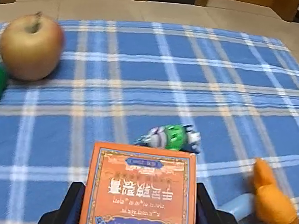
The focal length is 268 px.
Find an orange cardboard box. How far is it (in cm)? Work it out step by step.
Position in the image: (137, 198)
Opposite edges: (83, 197), (195, 211)
Size in pixels = sqrt((195 - 83)^2 + (211 - 197)^2) = 113 px
Physical size: about 4.4 cm
Distance = focal length * physical size / size in pixels = 268 * 4.4 / 113 = 10.4 cm
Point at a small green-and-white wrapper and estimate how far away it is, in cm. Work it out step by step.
Position in the image: (172, 137)
Opposite edges: (147, 133), (200, 140)
Size in pixels = sqrt((200 - 147)^2 + (140 - 133)^2) = 53 px
Physical size: about 4.7 cm
Distance = focal length * physical size / size in pixels = 268 * 4.7 / 53 = 23.8 cm
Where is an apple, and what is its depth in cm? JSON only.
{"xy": [33, 46], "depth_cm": 23.0}
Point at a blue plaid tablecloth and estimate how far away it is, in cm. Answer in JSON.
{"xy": [100, 103], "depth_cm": 25.8}
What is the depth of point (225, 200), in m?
0.21
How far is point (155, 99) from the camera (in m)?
0.27
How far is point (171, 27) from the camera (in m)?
0.38
